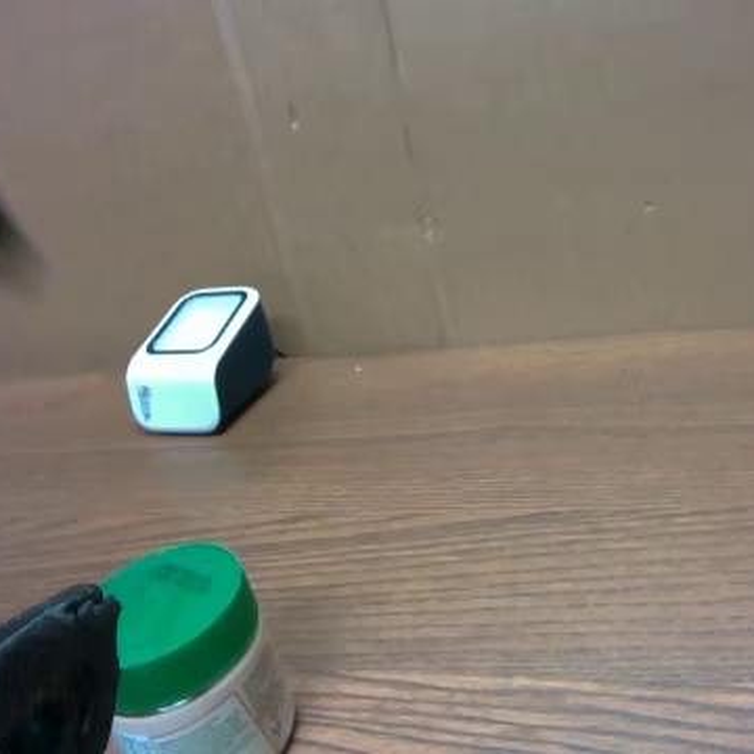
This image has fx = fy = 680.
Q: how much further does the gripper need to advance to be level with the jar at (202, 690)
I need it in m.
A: 0.102 m
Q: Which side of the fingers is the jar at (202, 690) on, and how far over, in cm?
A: 9.9 cm left
